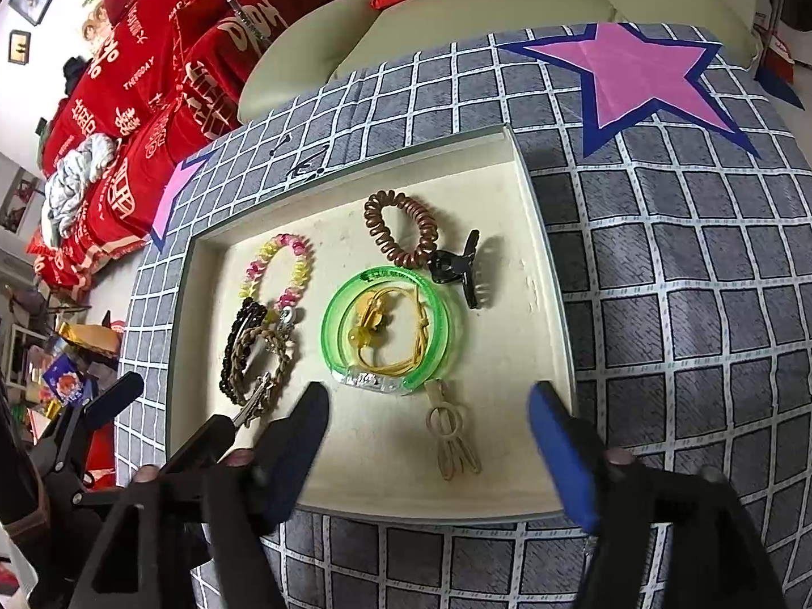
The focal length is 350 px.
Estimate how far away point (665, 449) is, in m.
0.136
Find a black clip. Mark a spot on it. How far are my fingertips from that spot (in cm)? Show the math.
Where the fingertips would meet: at (431, 394), depth ≈ 12.9 cm
Black clip: at (448, 268), depth ≈ 19.3 cm
Ahead = object depth - fingertip depth = 19.3 - 12.9 = 6.4 cm
Right of the fingertips ≈ 1.0 cm
Down from the fingertips ≈ -5.3 cm
Straight-line distance = √(ahead² + right² + down²) = √(6.4² + 1.0² + (-5.3)²) = 8.4 cm
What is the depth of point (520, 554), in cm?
14.3
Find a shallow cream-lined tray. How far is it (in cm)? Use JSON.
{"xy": [375, 468], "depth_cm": 18.2}
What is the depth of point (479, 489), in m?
0.162
